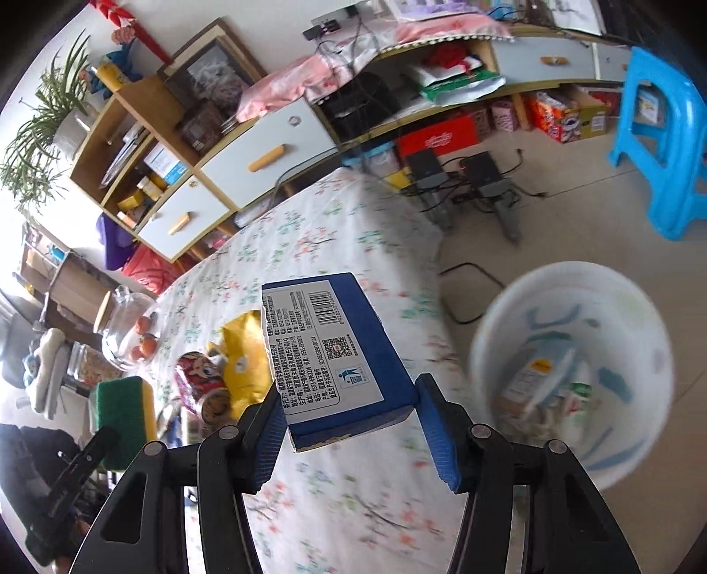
sensor-to-yellow packet at (243,358) distance (m) = 0.268
range to the white trash bin at (570,367) (m) = 0.234
nearer to lens (the point at (298,190) / the blue box at (327,353)) = blue box at (327,353)
the blue box at (327,353) / the point at (161,336) distance (m) = 0.437
the point at (161,336) z distance from camera (m) = 0.398
